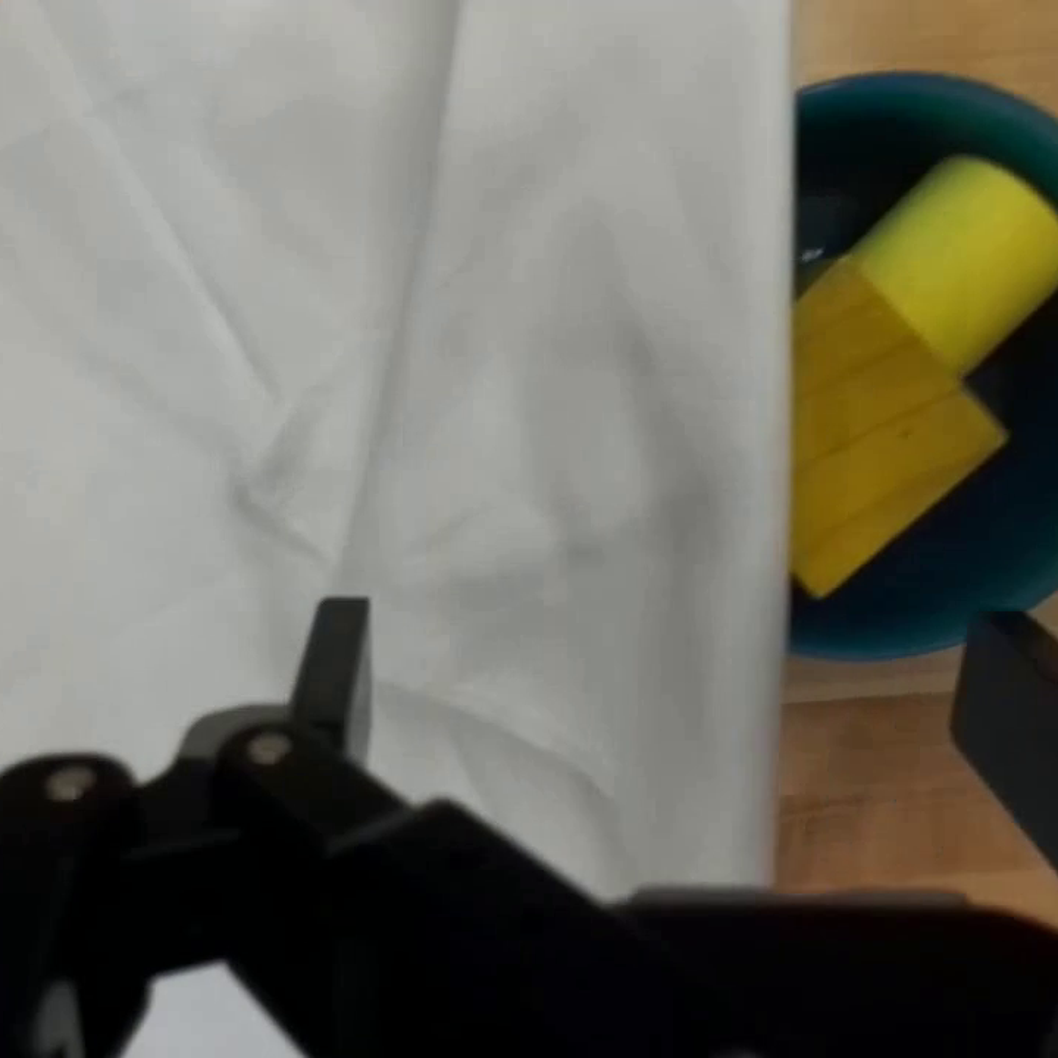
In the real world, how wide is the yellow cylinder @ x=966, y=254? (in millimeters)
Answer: It measures about 38 mm.
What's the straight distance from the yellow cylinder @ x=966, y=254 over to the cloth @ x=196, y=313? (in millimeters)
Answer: Somewhere around 181 mm.
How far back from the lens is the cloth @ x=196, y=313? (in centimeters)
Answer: The depth is 27.7 cm.
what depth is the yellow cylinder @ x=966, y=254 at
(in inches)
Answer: About 8.6 in from the camera.
